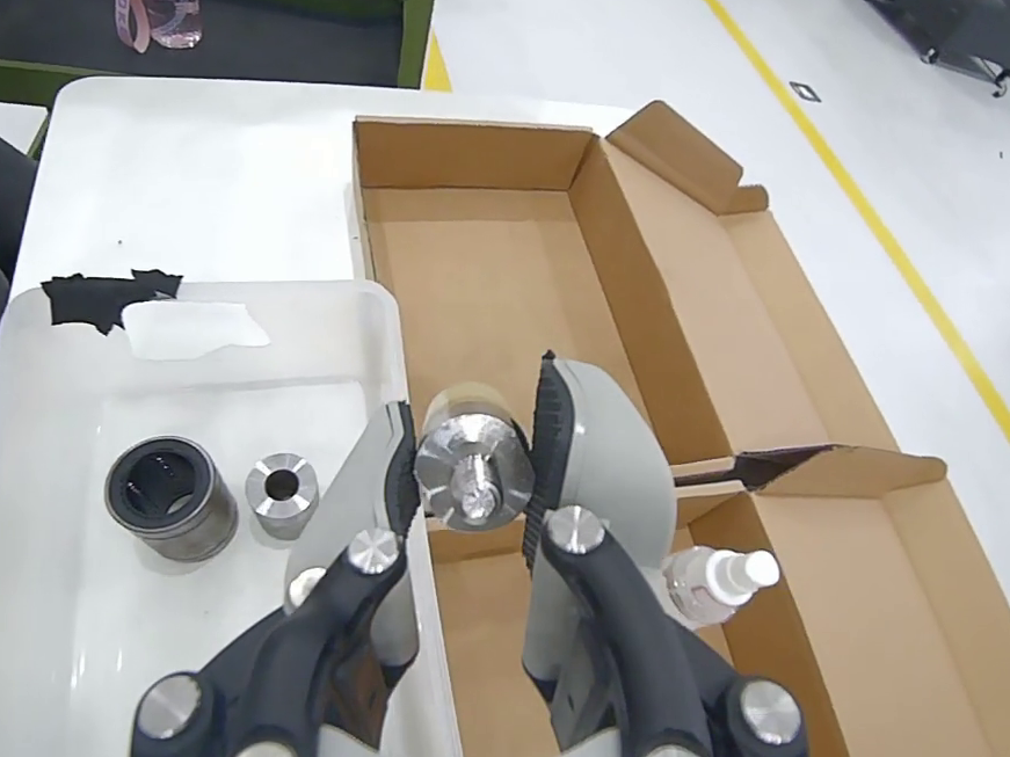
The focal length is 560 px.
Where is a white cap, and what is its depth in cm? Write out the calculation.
Position in the image: (732, 574)
Edge pixels: (704, 577), (778, 579)
Size in the image = sqrt((778 - 704)^2 + (579 - 577)^2) = 74 px
Real size: about 3.4 cm
Distance = focal length * real size / size in the image = 560 * 3.4 / 74 = 25.7 cm
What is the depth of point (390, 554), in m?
0.088
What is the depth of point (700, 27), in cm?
215.4
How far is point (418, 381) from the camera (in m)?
0.411
